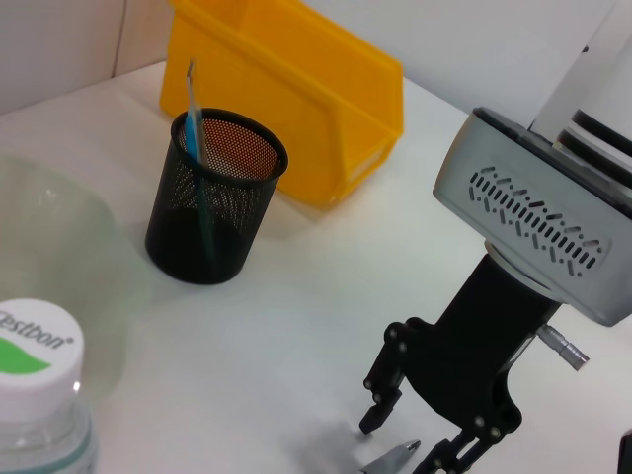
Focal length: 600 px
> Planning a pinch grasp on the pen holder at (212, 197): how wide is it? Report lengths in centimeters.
7.5 centimeters
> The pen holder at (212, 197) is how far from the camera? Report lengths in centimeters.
39.9 centimeters
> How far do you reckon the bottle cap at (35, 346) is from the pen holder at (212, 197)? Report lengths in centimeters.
22.0 centimeters
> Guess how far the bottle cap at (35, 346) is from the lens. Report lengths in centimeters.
18.9 centimeters
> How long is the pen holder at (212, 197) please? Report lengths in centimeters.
12.9 centimeters
